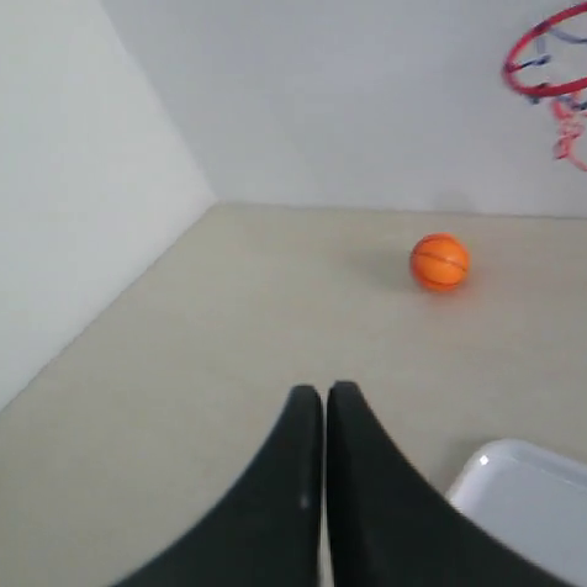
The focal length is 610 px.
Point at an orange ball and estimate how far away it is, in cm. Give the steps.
Position in the image: (438, 259)
Edge pixels: (418, 242), (459, 283)
Size in the image = sqrt((459 - 418)**2 + (283 - 242)**2) = 58 px
True size ~ 6.1 cm
Distance = focal length * true size / size in the image = 610 * 6.1 / 58 = 64.2 cm
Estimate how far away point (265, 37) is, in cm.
73.6
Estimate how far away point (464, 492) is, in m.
0.464
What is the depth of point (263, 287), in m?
0.843
